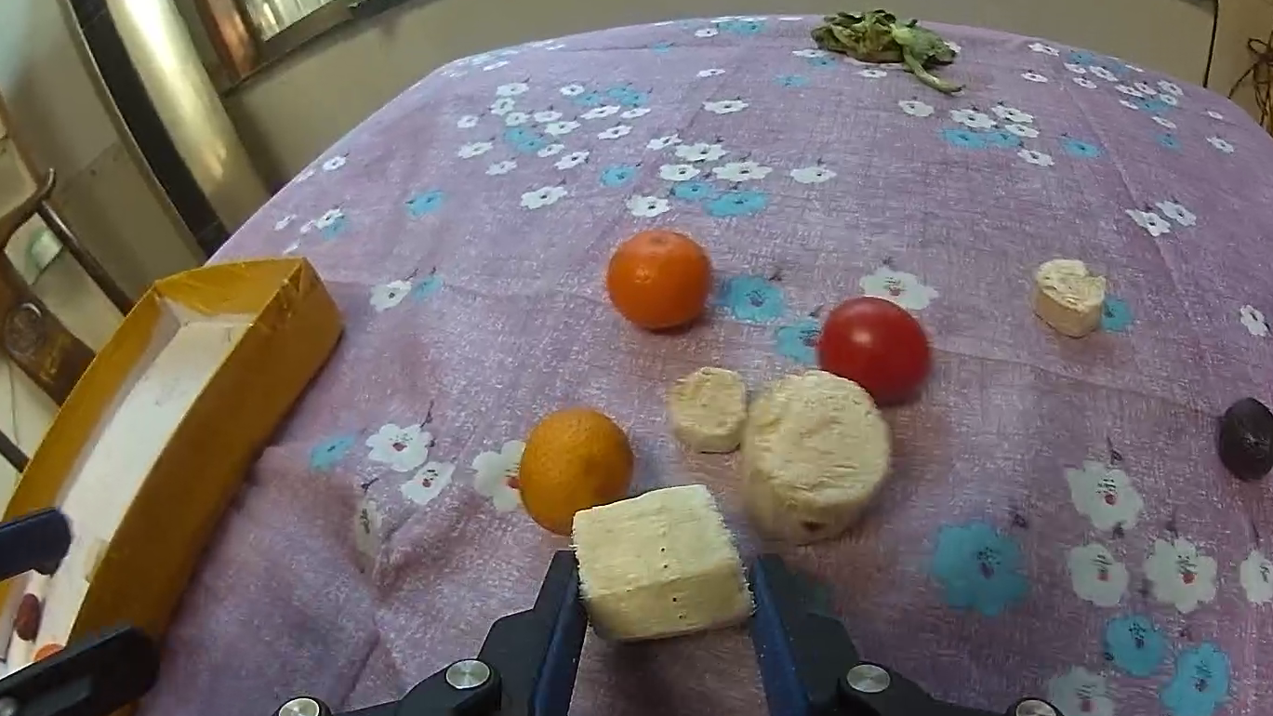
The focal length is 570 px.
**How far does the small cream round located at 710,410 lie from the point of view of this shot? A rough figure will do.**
About 15 centimetres.

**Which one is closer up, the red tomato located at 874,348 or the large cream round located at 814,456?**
The large cream round.

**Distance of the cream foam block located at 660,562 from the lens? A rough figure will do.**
About 11 centimetres.

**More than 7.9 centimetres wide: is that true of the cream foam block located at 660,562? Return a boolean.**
False

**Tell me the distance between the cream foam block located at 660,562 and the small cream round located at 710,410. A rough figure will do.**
About 5 centimetres.

